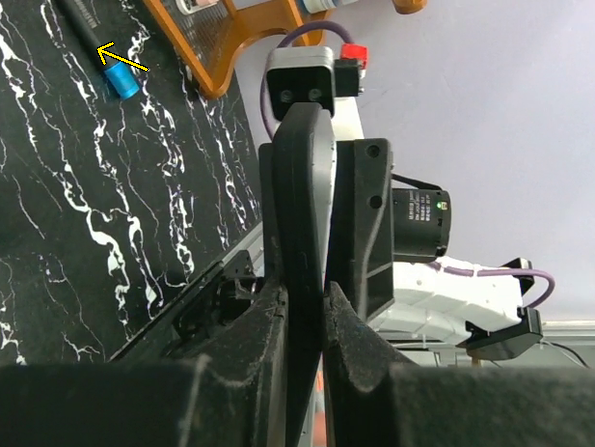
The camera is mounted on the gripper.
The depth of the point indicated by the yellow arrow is sixteen inches.
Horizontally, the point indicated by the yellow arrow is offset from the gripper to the left.
